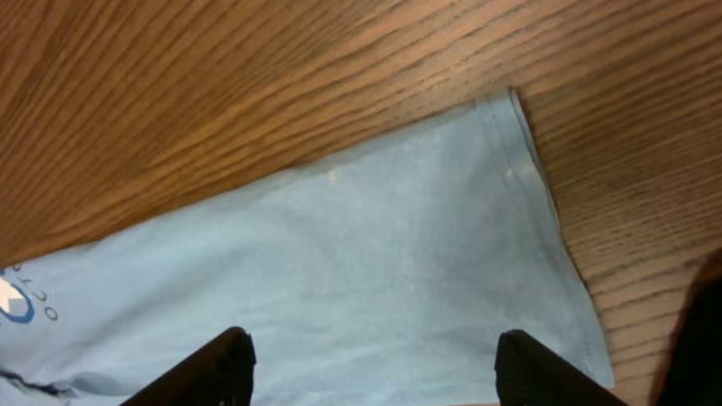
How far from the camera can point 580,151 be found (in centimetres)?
19.2

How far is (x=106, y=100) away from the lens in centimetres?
28.1

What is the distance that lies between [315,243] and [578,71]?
16.6 centimetres

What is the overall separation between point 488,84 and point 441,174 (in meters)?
0.048

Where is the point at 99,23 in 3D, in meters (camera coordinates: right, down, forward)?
(-0.163, -0.112, 0.263)

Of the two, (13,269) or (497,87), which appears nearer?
(497,87)

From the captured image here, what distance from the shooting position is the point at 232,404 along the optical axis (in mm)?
85

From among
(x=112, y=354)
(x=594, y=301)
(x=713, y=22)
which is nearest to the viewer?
(x=713, y=22)

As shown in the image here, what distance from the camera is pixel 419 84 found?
208 mm

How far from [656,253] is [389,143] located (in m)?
0.139

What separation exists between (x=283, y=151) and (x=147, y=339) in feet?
0.692

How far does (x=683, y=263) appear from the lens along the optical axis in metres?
0.192

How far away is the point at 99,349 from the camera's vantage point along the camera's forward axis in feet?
1.217

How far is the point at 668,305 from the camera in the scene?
200mm

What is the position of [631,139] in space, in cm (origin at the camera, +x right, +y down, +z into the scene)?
(12.1, -2.8, 18.3)

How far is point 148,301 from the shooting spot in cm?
32.8

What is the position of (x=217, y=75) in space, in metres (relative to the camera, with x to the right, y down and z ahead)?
(-0.084, -0.074, 0.246)

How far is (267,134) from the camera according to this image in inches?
9.73

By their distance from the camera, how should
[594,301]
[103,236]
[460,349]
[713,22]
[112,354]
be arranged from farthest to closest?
[112,354]
[103,236]
[460,349]
[594,301]
[713,22]

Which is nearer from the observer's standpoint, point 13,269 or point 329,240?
point 329,240

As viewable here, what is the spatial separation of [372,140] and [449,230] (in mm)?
62

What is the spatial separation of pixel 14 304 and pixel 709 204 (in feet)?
1.738

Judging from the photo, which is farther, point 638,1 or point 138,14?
point 138,14
